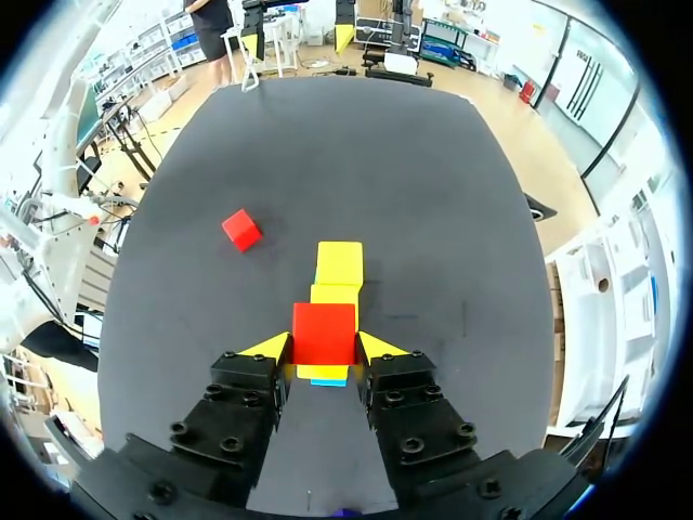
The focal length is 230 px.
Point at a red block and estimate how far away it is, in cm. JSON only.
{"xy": [324, 332], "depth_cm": 10.9}
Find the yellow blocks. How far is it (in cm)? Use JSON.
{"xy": [339, 262], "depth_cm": 16.8}
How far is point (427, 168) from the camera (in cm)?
29.7
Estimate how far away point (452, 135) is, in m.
0.334
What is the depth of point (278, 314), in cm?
22.1
